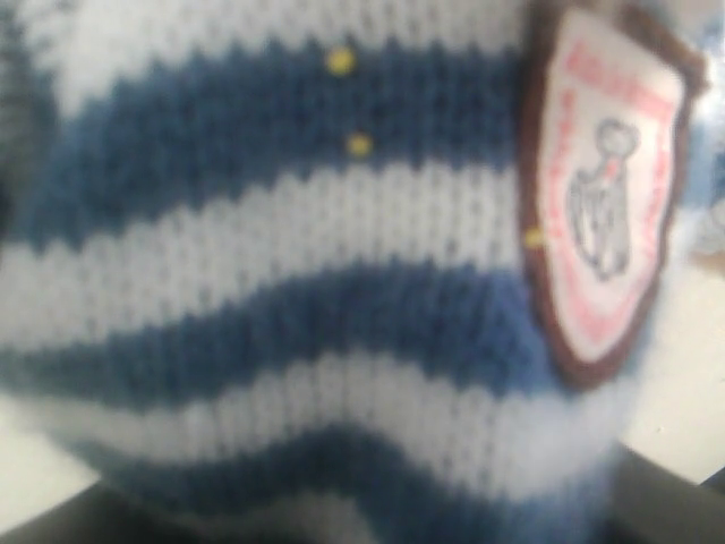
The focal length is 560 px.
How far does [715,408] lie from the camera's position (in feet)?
0.874

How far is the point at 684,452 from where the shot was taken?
27.2cm

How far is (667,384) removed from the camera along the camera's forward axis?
0.259 metres

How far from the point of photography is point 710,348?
0.839 feet

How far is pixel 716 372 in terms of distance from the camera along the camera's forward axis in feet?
0.853
